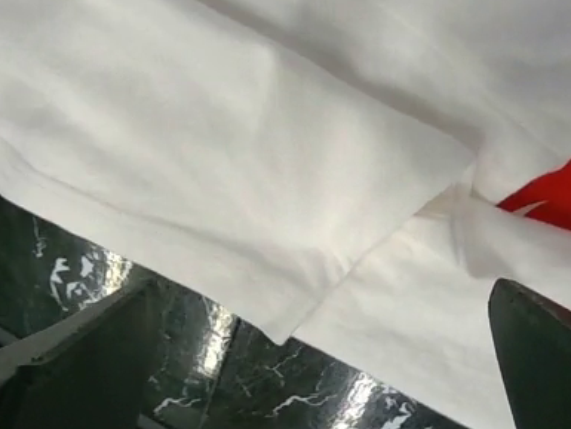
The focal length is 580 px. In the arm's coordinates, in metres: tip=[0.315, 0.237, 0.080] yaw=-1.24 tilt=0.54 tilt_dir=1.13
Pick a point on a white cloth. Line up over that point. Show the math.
White cloth: at (226, 64)
Where the gripper would land: (388, 203)
Gap right in the image ≈ -0.063 m
Gap up in the image ≈ 0.039 m
Image right, in the arm's axes = (cos(yaw), sin(yaw)) = (cos(-1.24), sin(-1.24)) = (0.325, -0.946)
Image up, in the arm's axes = (-sin(yaw), cos(yaw)) = (0.946, 0.325)
Move = gap right × image right + gap up × image up = -0.063 × (0.325, -0.946) + 0.039 × (0.946, 0.325) = (0.016, 0.072) m
Goal = tip + move = (0.315, 0.237) + (0.016, 0.072) = (0.331, 0.309) m
Distance to move = √(0.016² + 0.072²) = 0.074 m
Lined up already (within 0.02 m)? 0.074 ≥ 0.02, so no
